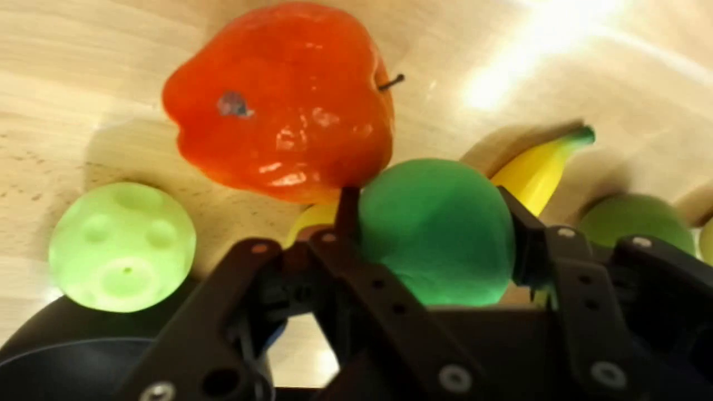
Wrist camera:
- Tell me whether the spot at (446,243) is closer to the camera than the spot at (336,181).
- yes
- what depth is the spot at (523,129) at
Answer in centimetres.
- about 23.3 cm
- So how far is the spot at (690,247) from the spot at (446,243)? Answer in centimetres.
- about 22.1 cm
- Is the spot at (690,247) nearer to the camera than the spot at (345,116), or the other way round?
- the spot at (345,116)
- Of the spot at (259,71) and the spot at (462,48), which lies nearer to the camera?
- the spot at (259,71)
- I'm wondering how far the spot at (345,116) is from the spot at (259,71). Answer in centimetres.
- about 3.1 cm
